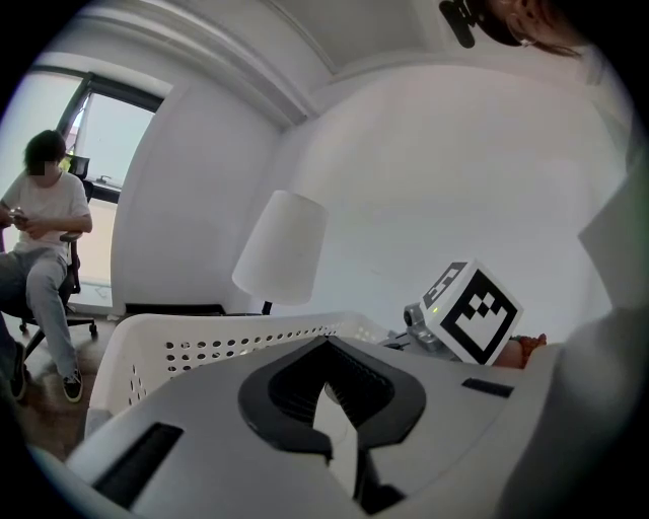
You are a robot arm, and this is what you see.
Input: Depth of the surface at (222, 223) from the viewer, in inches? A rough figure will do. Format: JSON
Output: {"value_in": 47}
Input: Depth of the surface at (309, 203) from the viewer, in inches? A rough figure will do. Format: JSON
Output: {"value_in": 9}
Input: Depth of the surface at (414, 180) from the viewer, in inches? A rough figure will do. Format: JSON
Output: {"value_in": 21}
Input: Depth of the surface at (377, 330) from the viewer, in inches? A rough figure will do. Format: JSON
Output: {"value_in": 11}
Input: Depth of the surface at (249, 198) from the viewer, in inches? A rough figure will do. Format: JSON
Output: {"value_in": 51}
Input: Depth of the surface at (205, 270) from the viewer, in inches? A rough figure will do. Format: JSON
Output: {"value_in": 48}
